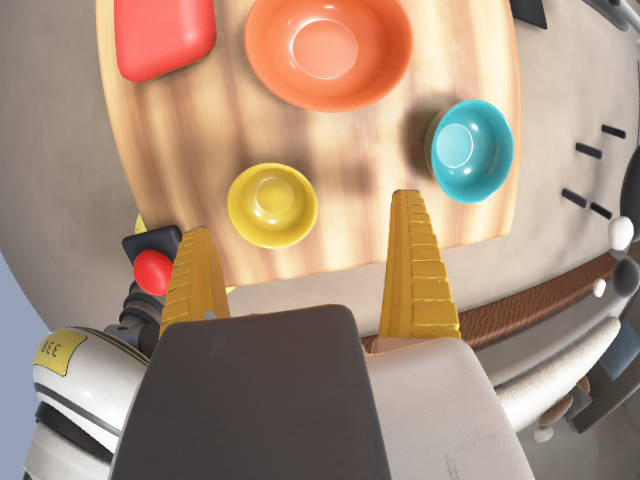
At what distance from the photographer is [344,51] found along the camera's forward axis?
5.88 inches

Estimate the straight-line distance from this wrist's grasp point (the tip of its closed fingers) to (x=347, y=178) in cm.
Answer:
6.5

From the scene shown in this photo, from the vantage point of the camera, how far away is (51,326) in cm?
137.1

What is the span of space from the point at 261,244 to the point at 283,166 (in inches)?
2.46

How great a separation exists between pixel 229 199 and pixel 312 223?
2.46 inches

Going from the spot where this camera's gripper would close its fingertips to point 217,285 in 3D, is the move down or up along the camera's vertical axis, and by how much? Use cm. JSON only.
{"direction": "down", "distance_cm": 3.2}

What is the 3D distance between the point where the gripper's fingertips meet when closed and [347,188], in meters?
0.063

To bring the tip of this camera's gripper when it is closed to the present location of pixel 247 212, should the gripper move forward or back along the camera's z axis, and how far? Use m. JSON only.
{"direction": "forward", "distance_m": 0.031}

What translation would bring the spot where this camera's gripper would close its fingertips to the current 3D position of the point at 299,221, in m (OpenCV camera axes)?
(-0.004, -0.005, 0.033)

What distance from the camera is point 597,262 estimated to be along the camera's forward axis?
1.360m

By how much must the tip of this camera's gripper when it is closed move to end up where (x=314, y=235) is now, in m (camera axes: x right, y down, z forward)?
(0.008, 0.006, 0.060)

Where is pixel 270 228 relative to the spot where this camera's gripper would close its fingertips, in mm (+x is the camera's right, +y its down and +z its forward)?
(-28, 0, 38)

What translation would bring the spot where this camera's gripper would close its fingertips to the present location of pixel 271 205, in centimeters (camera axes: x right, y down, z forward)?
(-2.7, -1.8, 3.6)

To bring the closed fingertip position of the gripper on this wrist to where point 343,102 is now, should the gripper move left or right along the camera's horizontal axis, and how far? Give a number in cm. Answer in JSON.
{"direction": "right", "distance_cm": 2.7}

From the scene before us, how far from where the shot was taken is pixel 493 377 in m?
1.039

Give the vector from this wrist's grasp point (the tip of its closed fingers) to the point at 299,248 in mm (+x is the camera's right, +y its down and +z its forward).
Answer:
(-6, 18, 65)

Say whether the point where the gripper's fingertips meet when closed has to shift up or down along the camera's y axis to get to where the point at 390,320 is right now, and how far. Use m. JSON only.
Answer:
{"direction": "down", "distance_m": 0.034}

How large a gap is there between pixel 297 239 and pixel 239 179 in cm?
6.2

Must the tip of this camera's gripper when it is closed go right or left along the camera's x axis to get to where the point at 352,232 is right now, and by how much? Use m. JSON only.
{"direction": "right", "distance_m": 0.042}

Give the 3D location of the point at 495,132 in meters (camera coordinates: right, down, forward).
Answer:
(0.146, -0.089, 0.164)
